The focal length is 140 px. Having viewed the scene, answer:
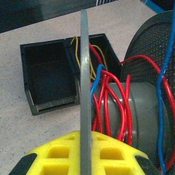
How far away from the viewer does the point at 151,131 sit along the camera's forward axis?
105mm

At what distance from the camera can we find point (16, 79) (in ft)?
1.306

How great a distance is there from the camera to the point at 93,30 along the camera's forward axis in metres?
0.544

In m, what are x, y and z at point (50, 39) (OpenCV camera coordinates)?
(-0.130, -0.170, 0.493)

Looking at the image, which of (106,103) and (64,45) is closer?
(106,103)

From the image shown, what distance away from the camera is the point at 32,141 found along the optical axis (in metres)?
0.324

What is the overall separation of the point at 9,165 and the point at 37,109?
0.131 metres

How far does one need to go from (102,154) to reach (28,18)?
55.5cm

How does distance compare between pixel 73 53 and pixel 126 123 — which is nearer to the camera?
pixel 126 123

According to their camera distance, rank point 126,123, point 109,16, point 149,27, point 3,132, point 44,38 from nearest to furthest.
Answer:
point 126,123 → point 149,27 → point 3,132 → point 44,38 → point 109,16

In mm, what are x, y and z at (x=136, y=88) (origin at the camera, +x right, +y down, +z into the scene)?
(42, 0, 122)

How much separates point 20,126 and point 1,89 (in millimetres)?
121

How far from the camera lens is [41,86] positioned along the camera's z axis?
1.288 ft

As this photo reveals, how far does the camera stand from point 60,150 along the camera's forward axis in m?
0.072

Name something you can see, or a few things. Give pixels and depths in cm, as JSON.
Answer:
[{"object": "core", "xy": [114, 118], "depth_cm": 10.2}]

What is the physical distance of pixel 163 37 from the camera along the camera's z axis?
11.0 centimetres

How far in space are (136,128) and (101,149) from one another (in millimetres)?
46

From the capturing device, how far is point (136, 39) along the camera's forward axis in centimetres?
15.2
